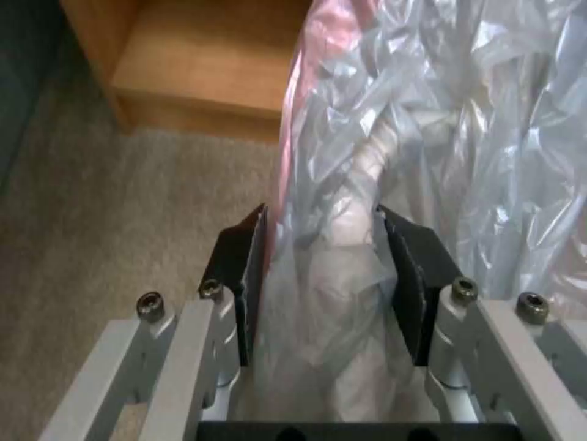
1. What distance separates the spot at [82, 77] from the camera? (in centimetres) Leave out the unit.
43.0
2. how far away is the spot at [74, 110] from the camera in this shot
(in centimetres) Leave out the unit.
41.4
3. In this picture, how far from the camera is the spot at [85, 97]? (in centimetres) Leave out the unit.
42.2
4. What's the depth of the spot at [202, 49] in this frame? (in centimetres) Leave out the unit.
38.0
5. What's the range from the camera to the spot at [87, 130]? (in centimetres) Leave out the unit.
40.7
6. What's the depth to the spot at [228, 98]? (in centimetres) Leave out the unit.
36.1
